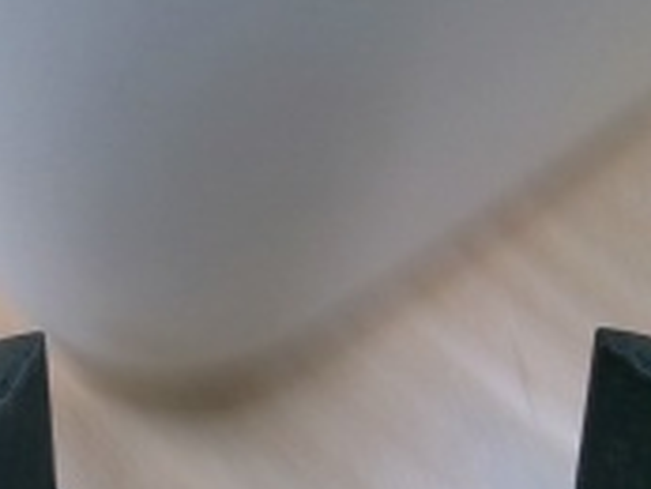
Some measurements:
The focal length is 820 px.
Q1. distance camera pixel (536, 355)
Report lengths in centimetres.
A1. 16.6cm

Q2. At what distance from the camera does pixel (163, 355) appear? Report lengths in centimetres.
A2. 14.9cm

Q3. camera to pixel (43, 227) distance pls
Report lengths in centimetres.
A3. 15.7cm

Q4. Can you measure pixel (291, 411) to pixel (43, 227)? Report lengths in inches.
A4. 2.4in

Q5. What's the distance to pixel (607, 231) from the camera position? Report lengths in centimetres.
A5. 19.0cm

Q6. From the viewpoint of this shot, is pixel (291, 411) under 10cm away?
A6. no

